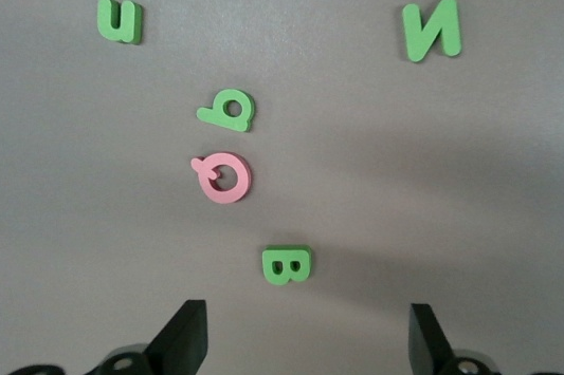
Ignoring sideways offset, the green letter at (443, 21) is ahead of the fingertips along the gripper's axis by 7.7 centimeters.
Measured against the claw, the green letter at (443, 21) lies right.
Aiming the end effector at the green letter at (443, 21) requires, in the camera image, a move up.
